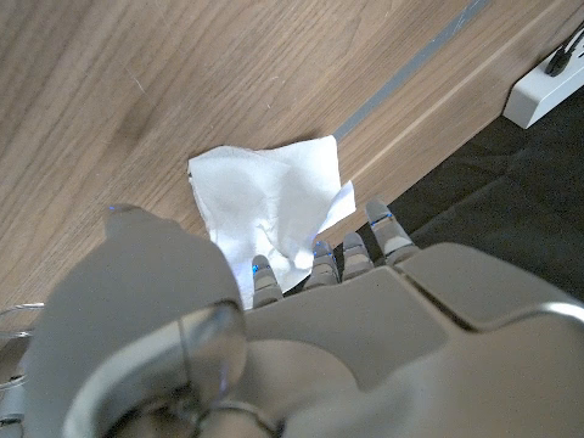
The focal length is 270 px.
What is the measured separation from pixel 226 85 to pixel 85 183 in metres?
0.128

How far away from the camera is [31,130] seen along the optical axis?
15.6 cm

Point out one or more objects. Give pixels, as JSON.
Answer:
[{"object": "tissue", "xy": [271, 213]}]

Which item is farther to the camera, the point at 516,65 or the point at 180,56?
the point at 516,65

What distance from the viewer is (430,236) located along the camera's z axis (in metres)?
0.483

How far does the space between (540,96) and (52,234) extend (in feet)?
2.043

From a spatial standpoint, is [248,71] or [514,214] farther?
[514,214]

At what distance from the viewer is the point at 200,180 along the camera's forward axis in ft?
0.788

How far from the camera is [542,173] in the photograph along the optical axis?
0.444m

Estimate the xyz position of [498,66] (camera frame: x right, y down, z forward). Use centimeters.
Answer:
(27.1, -18.6, 38.8)

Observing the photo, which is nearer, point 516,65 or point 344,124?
point 344,124

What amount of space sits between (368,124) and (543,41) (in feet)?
0.946

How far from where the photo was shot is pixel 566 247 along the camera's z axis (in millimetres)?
406

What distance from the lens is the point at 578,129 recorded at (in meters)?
0.441

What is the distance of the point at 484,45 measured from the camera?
341mm

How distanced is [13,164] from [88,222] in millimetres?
66

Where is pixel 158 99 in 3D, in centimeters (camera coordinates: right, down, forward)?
(-9.4, -7.7, 18.5)

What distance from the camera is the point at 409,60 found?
0.955 ft
